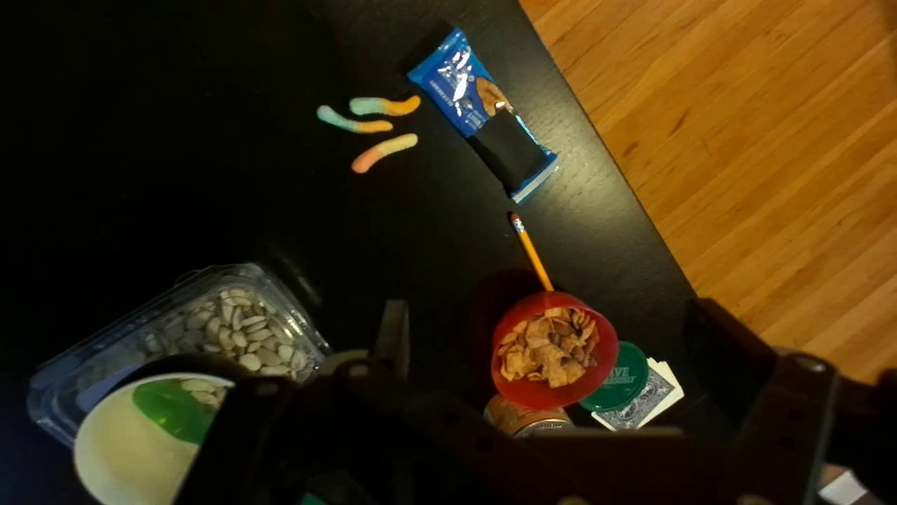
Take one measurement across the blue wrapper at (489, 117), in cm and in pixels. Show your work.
True span: about 13.6 cm
Opposite edges: (433, 52), (543, 181)
Span in pixels = sqrt((543 - 433)^2 + (181 - 52)^2) = 170 px
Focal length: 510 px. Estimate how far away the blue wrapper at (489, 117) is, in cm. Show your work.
Depth = focal length * true span / span in pixels = 510 * 13.6 / 170 = 40.8 cm
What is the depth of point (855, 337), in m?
1.769
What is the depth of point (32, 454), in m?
0.440
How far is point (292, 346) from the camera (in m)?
0.396
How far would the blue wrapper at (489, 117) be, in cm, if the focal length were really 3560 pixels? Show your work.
Depth = focal length * true span / span in pixels = 3560 * 13.6 / 170 = 284.8 cm
